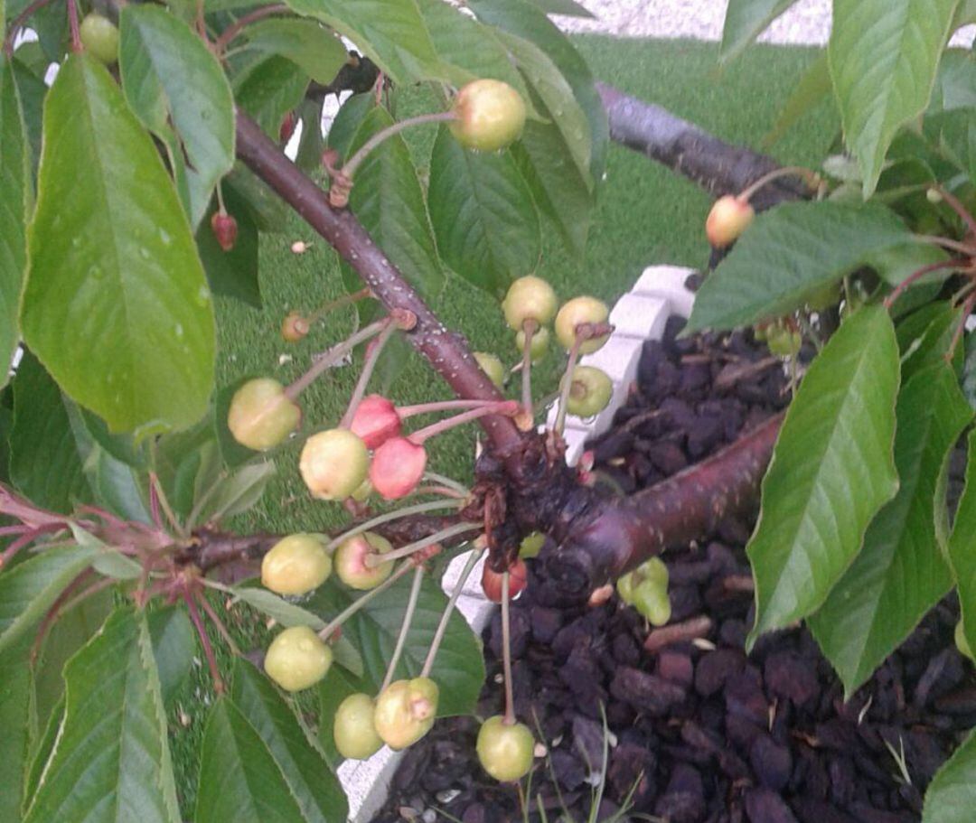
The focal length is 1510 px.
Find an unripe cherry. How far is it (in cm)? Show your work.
Pixel: (487, 115)
Edges: (451, 132), (523, 100)
Span in pixels = sqrt((523 - 451)^2 + (132 - 100)^2) = 79 px
Real span ≈ 1.8 cm
Depth = focal length * real span / span in pixels = 1510 * 1.8 / 79 = 34.4 cm
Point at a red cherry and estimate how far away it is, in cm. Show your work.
Pixel: (398, 467)
Edges: (381, 495), (411, 443)
Span in pixels = sqrt((411 - 381)^2 + (495 - 443)^2) = 60 px
Real span ≈ 1.4 cm
Depth = focal length * real span / span in pixels = 1510 * 1.4 / 60 = 35.2 cm
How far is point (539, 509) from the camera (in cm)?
36.7
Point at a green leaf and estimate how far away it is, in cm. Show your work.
Pixel: (114, 266)
Edges: (73, 54), (146, 432)
Span in pixels = sqrt((146 - 73)^2 + (432 - 54)^2) = 385 px
Real span ≈ 7.5 cm
Depth = focal length * real span / span in pixels = 1510 * 7.5 / 385 = 29.4 cm
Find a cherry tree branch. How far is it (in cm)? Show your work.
Pixel: (375, 276)
Edges: (237, 115), (521, 440)
Span in pixels = sqrt((521 - 237)^2 + (440 - 115)^2) = 432 px
Real span ≈ 9.9 cm
Depth = focal length * real span / span in pixels = 1510 * 9.9 / 432 = 34.6 cm
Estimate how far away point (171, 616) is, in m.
0.390
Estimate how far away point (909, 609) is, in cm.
39.7
